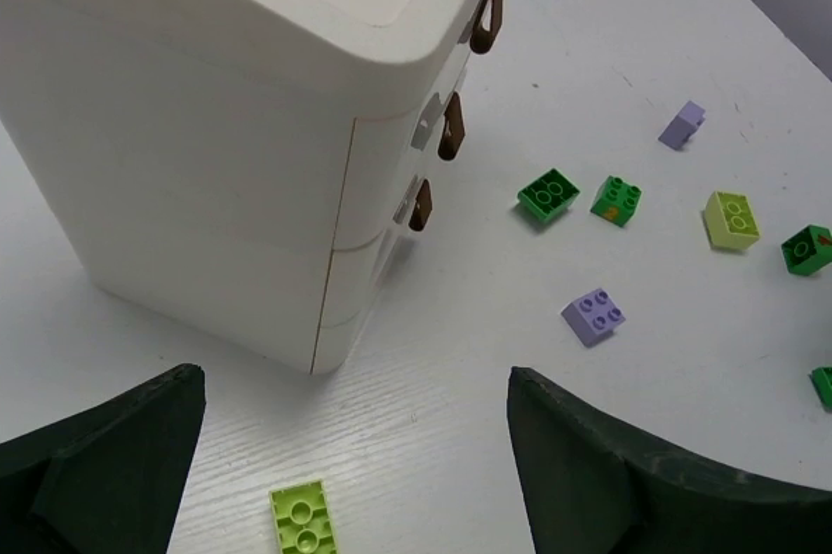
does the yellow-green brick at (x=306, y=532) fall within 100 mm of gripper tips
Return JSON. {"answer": false}
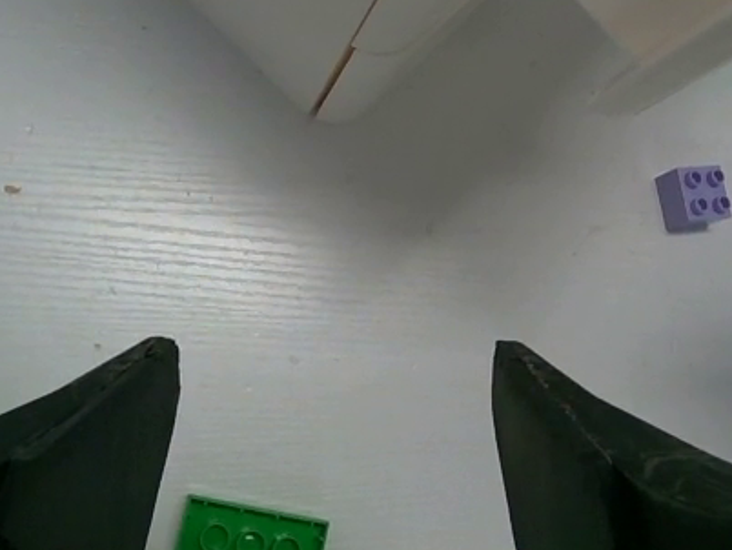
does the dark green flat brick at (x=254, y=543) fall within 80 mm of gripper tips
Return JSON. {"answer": false}
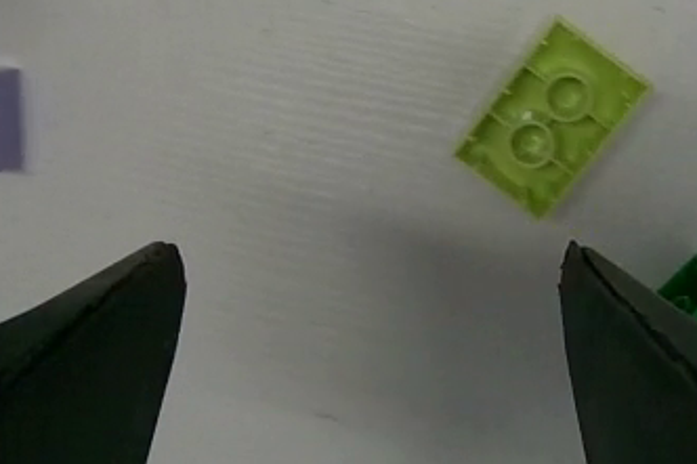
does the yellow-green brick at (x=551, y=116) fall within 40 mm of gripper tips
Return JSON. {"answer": false}
